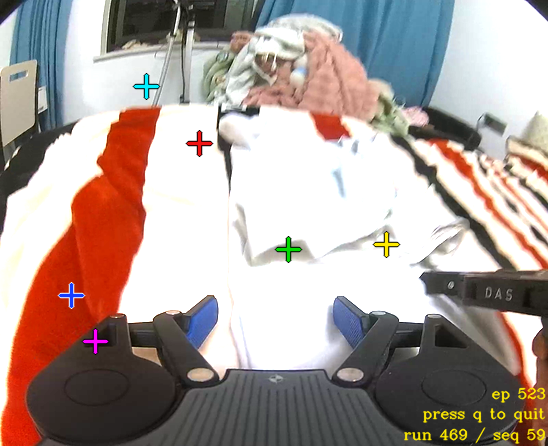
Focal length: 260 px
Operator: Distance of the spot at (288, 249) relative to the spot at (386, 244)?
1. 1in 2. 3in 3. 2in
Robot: 2. 3in
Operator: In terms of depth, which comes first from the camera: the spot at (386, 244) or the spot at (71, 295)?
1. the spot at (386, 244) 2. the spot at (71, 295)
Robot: 2. the spot at (71, 295)
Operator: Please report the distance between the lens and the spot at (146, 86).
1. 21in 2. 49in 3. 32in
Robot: 2. 49in
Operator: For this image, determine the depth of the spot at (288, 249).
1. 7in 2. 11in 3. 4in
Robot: 1. 7in
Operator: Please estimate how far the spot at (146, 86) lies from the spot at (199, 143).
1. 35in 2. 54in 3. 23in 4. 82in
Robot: 2. 54in
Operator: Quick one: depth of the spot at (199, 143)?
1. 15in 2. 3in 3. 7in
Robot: 1. 15in
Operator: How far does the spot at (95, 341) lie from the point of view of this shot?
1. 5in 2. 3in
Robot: 2. 3in
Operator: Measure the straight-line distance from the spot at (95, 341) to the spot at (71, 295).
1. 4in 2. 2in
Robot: 1. 4in
